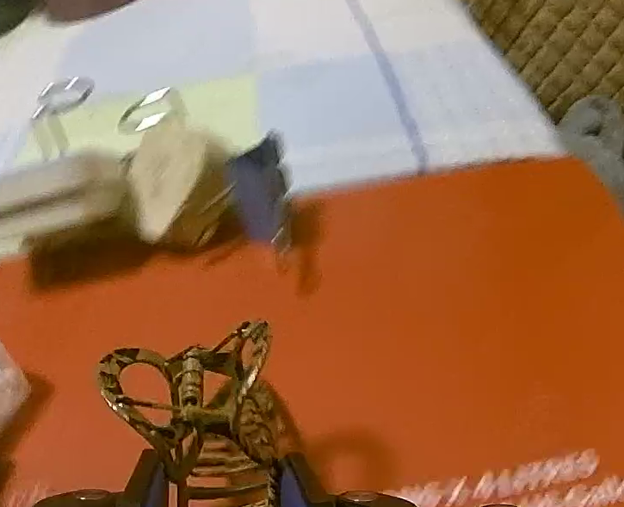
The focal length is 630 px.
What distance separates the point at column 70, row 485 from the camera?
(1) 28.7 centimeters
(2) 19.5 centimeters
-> 2
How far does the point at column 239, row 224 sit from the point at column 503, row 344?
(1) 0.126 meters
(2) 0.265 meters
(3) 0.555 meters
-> 1
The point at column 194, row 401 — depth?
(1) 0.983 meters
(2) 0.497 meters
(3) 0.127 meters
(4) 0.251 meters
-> 3
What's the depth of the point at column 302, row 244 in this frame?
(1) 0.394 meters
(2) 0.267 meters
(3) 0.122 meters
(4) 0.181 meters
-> 2
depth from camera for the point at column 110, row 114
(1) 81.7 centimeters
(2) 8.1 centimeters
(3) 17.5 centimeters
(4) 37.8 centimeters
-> 4
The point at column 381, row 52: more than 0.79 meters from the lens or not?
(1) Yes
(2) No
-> 2
